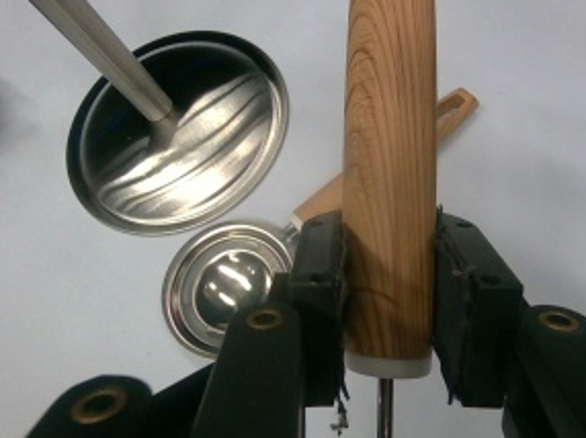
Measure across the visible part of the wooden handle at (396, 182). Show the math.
True size ≈ 2.0 cm
Opposite edges: (345, 182), (435, 182)
Size in the image = 435 - 345 = 90 px
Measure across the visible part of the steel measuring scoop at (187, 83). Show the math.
True size ≈ 13.7 cm
Opposite edges: (75, 114), (271, 61)
Size in the image = √((271 - 75)² + (114 - 61)²) = 203 px
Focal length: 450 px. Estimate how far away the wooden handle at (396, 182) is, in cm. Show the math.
Depth = focal length × true size / size in the image = 450 × 2.0 / 90 = 10.0 cm
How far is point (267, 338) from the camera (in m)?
0.068
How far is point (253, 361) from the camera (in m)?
0.063
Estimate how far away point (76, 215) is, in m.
0.274
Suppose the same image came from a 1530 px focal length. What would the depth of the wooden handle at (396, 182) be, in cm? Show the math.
Depth = focal length × true size / size in the image = 1530 × 2.0 / 90 = 34.0 cm
